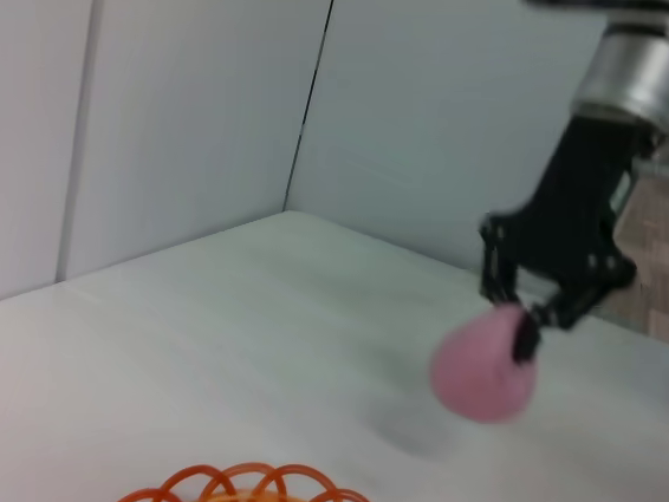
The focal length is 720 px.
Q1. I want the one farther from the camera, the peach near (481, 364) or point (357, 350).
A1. point (357, 350)

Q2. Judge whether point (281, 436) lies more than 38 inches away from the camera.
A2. No

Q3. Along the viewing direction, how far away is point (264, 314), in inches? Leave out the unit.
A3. 22.7

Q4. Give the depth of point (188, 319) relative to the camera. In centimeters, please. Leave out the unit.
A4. 53.6

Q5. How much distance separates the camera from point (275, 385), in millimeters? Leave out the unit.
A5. 476

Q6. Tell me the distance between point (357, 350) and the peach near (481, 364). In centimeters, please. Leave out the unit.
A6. 20.5

